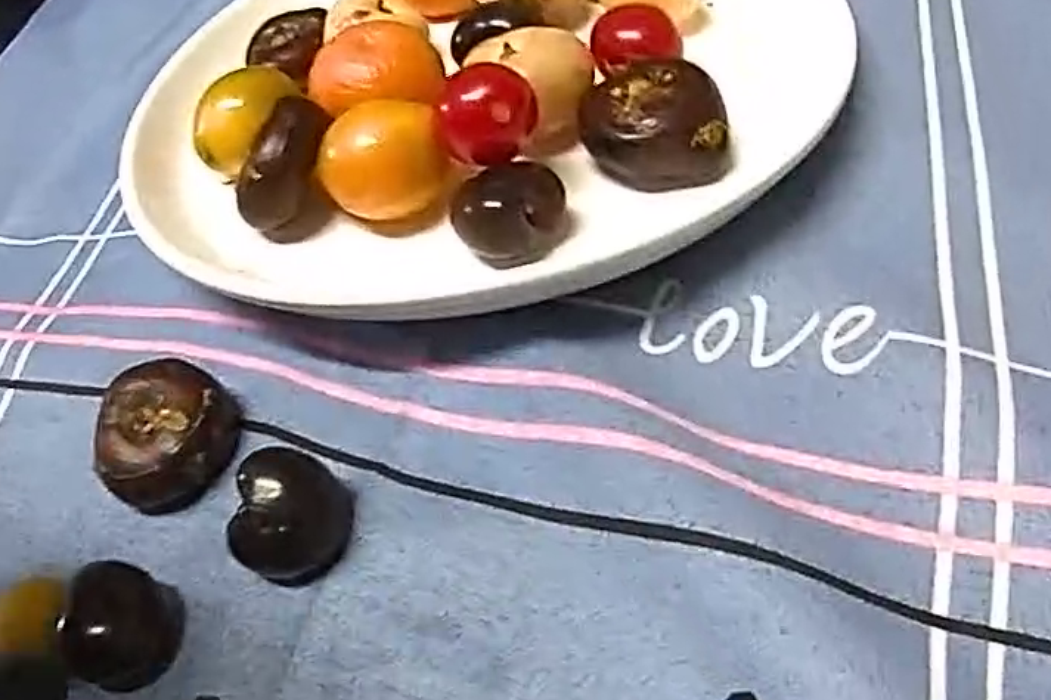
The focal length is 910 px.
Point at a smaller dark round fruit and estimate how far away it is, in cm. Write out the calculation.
Pixel: (290, 526)
Opposite edges: (280, 583), (302, 452)
Apparent size = sqrt((302 - 280)**2 + (583 - 452)**2) = 133 px
Actual size ~ 3.2 cm
Distance from the camera = focal length * actual size / apparent size = 910 * 3.2 / 133 = 21.9 cm
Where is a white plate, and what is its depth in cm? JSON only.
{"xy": [774, 33], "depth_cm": 27.6}
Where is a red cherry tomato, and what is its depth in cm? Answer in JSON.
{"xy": [487, 112], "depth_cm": 23.5}
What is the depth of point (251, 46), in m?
0.330
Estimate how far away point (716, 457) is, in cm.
20.5
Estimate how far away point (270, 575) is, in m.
0.215
